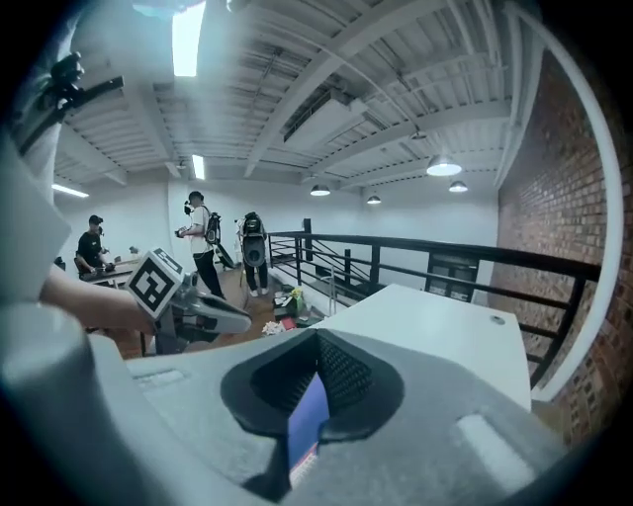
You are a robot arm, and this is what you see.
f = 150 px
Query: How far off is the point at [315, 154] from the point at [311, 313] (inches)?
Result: 150.0in
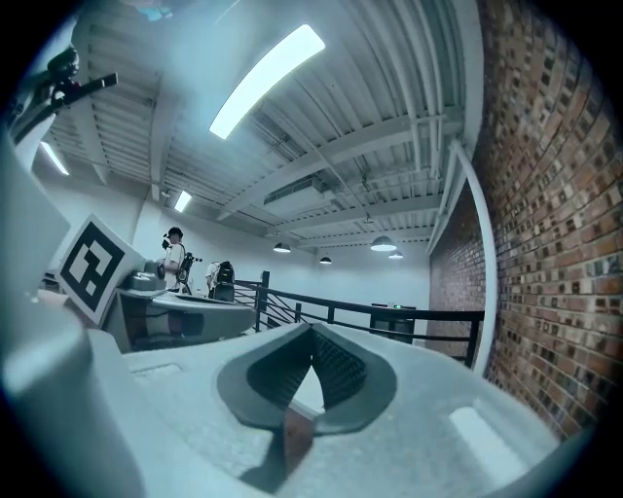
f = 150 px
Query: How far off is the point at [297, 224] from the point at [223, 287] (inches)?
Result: 119.4in
